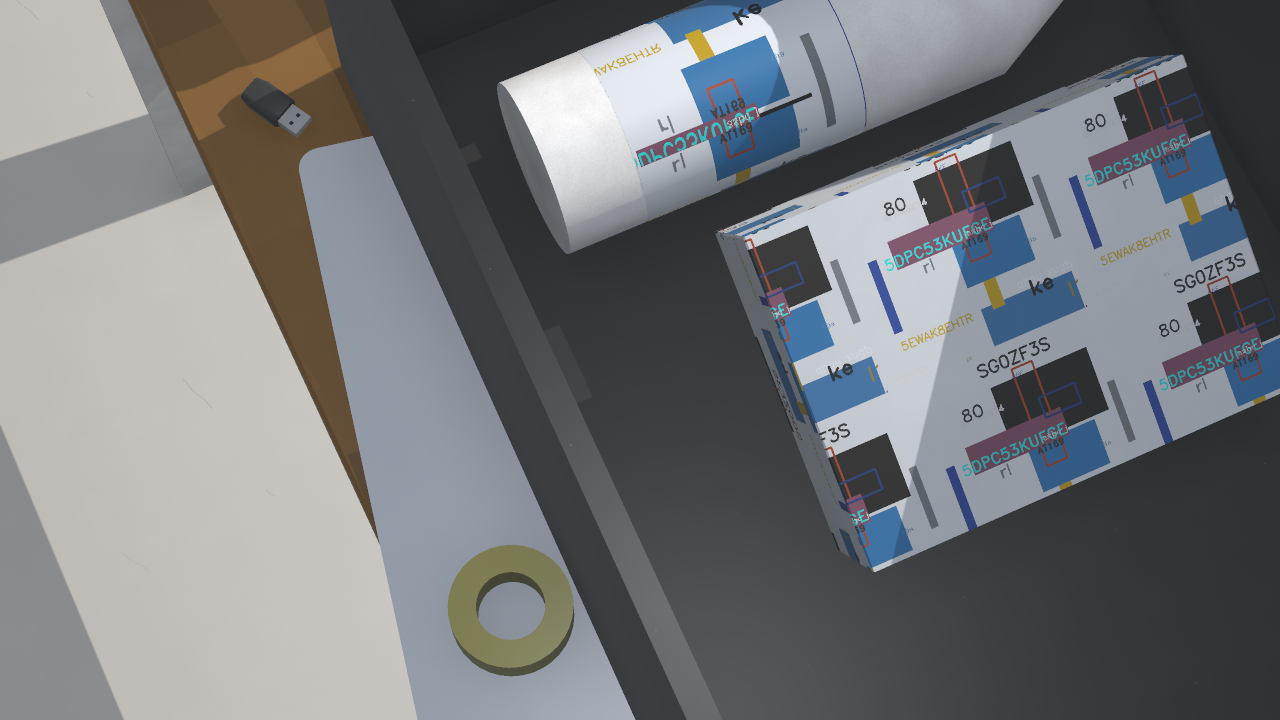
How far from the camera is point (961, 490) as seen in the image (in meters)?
1.130

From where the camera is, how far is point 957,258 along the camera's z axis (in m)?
1.120

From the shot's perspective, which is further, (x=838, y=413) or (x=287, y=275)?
(x=287, y=275)

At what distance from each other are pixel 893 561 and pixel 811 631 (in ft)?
0.218

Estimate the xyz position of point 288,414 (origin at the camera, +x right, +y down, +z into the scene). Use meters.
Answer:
(-0.262, 0.041, 1.870)

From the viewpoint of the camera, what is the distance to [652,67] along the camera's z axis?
3.834ft

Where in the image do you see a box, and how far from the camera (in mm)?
[1008,309], 1126 mm

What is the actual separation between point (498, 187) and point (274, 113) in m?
0.118

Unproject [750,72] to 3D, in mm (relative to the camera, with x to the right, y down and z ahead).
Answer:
(51, -134, 1170)

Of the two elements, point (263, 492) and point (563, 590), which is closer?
point (563, 590)

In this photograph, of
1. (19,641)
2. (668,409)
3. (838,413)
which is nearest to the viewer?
(838,413)

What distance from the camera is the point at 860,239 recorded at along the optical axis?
1.111m

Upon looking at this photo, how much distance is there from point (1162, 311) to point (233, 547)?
0.893 meters

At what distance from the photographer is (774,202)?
1241 millimetres

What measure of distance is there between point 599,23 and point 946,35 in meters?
0.187

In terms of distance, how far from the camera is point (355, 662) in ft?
5.937

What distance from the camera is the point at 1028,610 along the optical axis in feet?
3.855

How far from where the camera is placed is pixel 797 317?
110.9 cm
